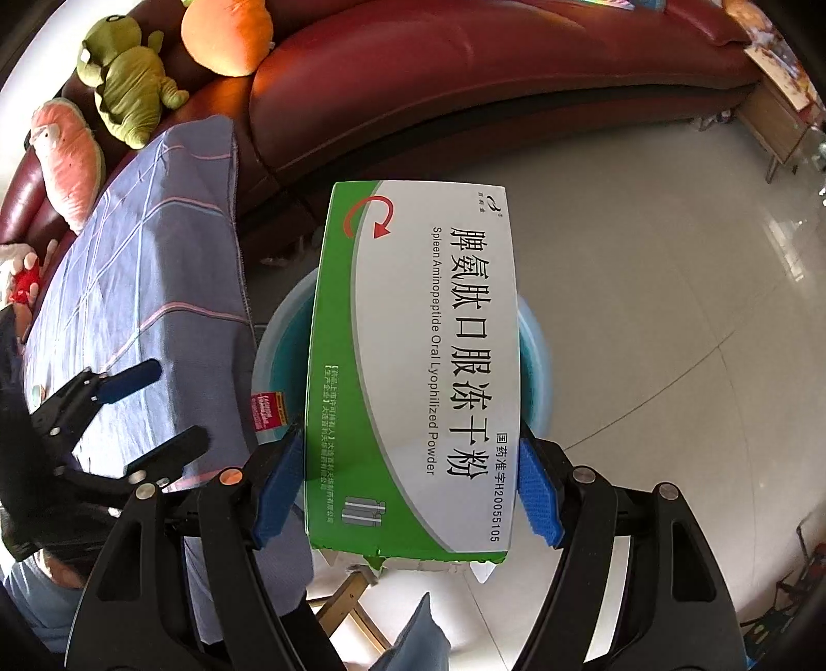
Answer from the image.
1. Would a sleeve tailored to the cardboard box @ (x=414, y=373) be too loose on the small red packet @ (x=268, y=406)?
yes
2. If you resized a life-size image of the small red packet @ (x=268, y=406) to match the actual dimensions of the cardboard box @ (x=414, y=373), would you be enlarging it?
yes
